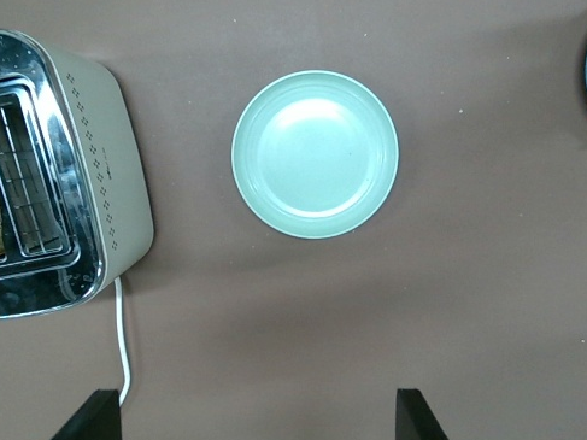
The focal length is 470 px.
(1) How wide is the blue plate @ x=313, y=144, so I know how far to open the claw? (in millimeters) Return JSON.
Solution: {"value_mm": 199}
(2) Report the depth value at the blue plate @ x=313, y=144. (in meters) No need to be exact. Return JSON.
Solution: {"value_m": 0.57}
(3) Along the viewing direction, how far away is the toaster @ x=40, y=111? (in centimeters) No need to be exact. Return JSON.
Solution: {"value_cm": 39}
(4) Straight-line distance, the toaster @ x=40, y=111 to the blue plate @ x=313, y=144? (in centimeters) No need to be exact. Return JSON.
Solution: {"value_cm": 30}
